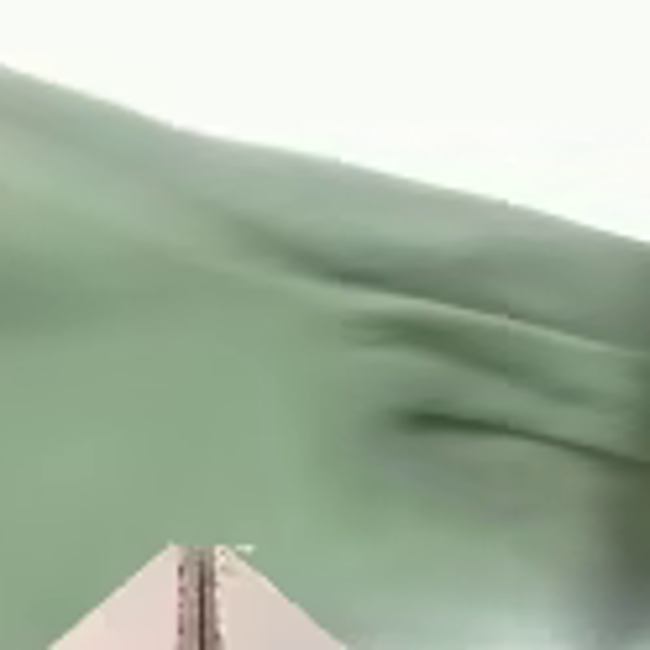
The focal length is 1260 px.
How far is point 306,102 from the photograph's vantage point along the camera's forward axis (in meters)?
0.42

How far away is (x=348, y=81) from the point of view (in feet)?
1.42

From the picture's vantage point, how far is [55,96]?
0.37 m

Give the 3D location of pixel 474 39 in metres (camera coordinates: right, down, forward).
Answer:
(0.053, -0.101, 0.460)

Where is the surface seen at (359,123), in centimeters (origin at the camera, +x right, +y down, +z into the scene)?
(1.1, -6.8, 43.3)

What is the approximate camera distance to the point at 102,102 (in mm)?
379

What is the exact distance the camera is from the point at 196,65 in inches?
15.66

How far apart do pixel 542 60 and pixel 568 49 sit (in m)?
0.01

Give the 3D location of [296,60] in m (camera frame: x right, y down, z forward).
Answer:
(-0.010, -0.087, 0.420)

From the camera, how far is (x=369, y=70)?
1.435 ft

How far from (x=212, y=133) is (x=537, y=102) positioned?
133 millimetres

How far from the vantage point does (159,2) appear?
1.280 feet

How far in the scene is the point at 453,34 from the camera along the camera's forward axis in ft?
1.50

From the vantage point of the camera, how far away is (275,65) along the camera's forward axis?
16.36 inches
